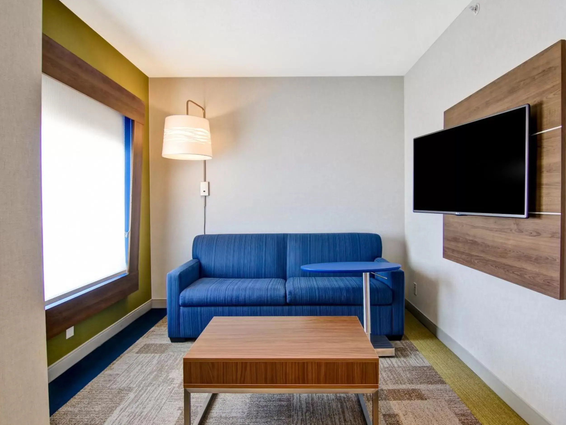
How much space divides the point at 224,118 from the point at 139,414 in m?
2.84

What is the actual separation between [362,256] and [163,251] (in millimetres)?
2176

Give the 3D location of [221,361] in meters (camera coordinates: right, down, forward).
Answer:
(-0.30, 0.73, 1.68)

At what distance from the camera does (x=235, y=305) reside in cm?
288

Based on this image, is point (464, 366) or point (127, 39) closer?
point (464, 366)

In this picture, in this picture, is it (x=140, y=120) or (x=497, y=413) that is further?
(x=140, y=120)

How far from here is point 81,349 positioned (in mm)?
2664

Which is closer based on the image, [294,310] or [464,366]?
[464,366]

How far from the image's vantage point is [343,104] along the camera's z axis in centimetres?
371

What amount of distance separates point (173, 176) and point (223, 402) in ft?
8.17

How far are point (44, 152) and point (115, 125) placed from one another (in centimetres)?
94

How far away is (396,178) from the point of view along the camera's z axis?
3692mm

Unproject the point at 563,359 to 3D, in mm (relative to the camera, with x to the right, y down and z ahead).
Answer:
(1297, 681, 1523)

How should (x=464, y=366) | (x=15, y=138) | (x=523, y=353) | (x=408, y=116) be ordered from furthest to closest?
(x=408, y=116)
(x=464, y=366)
(x=523, y=353)
(x=15, y=138)

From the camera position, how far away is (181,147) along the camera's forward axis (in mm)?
3256

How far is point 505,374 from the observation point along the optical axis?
1957 millimetres

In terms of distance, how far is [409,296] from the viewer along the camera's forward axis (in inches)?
141

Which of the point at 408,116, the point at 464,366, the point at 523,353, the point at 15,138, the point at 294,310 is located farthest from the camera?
the point at 408,116

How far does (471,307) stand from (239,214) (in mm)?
2392

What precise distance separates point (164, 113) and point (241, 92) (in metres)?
0.88

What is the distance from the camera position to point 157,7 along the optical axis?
8.04ft

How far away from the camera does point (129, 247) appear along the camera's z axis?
3218 millimetres

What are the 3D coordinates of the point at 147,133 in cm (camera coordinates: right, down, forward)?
(-148, -86, 380)
